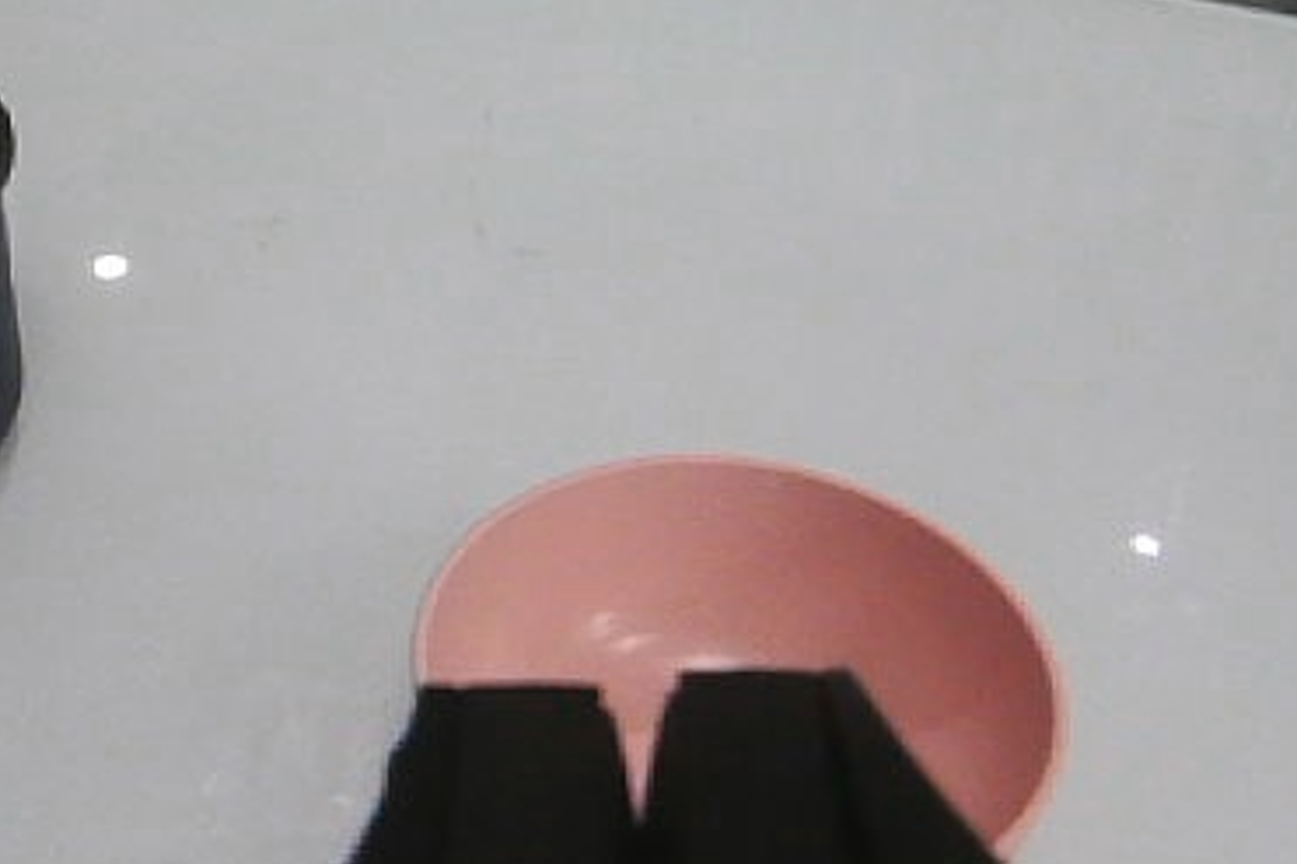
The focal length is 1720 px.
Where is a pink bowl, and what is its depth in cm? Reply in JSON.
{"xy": [627, 575], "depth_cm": 40.7}
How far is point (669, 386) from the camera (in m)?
0.536
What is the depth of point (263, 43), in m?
0.733
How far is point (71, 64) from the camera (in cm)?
69.9
